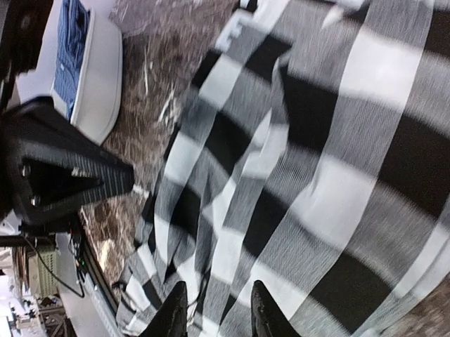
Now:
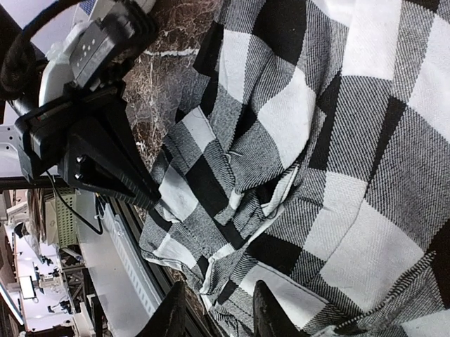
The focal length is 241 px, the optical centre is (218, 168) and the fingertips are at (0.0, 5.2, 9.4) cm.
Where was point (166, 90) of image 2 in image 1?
[127, 211]
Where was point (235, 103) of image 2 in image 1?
[164, 263]
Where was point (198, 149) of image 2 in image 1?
[147, 274]
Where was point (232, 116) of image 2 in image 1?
[163, 267]
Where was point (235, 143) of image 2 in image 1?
[167, 279]
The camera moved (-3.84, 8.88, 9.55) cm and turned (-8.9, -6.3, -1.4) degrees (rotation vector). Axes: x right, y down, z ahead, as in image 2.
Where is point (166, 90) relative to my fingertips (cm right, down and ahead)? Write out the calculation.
Match in image 1: (127, 211)
Lens distortion: too large to triangulate
Depth ≈ 23.5 cm
Right of the camera ≈ -5.3 cm
Down from the camera ≈ -8.1 cm
Offset = (right, down, depth) − fingertips = (-5.3, -8.1, 23.5) − (0.0, 5.2, 9.4) = (-5.3, -13.3, 14.1) cm
If I closed now, would that point be between the fingertips? no
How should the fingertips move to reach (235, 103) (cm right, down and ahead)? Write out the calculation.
Match in image 1: (164, 263)
Lens distortion: too large to triangulate
Depth ≈ 13.6 cm
Right of the camera = (x − centre x) × depth / focal length = (235 − 218) × 13.6 / 241 = 1.0 cm
Down from the camera = (y − centre y) × depth / focal length = (103 − 168) × 13.6 / 241 = -3.7 cm
Offset = (right, down, depth) − fingertips = (1.0, -3.7, 13.6) − (0.0, 5.2, 9.4) = (1.0, -8.9, 4.2) cm
If I closed now, would that point be between the fingertips? no
